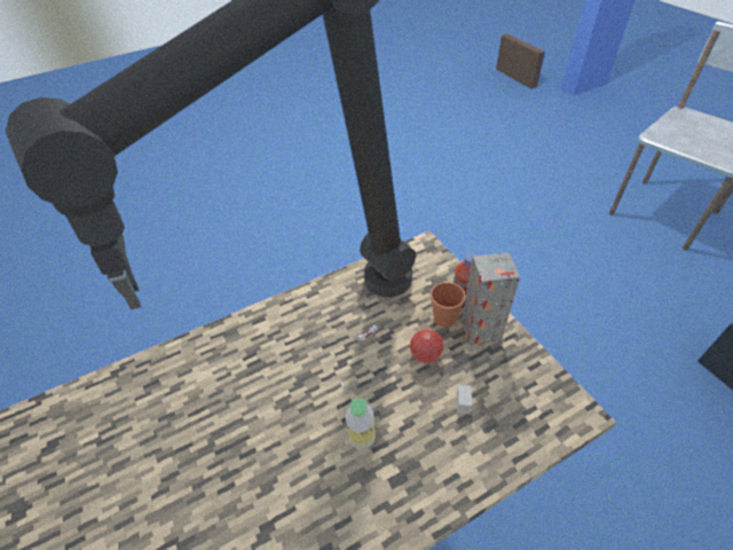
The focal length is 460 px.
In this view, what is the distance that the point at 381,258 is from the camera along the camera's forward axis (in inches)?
41.98

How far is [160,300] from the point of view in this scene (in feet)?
7.27

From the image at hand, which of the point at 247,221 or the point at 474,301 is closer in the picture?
the point at 474,301

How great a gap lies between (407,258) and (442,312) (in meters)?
0.15

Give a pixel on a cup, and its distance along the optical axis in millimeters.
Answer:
(447, 298), 1087 millimeters

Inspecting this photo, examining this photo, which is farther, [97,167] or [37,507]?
[37,507]

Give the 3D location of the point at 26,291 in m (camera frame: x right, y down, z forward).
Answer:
(-1.684, 0.082, 2.299)

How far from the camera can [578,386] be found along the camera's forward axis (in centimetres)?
96.0

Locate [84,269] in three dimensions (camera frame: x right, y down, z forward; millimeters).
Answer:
(-1452, -27, 2384)

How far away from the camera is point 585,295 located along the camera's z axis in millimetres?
2121

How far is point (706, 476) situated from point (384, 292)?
53.22 inches

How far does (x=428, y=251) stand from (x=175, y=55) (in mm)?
823

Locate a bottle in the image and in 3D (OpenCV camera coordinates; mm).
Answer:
[360, 424], at (-11, 266, 824)

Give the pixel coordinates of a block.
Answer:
[464, 399]

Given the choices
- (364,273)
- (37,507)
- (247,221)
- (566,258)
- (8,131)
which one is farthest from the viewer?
(247,221)

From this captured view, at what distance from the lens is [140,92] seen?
545mm

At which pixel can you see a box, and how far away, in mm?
(489, 297), 923 mm

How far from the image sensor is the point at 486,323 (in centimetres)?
98.9

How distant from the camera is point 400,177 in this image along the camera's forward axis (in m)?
2.80

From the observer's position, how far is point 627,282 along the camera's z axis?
7.086ft

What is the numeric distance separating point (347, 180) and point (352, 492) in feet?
7.17
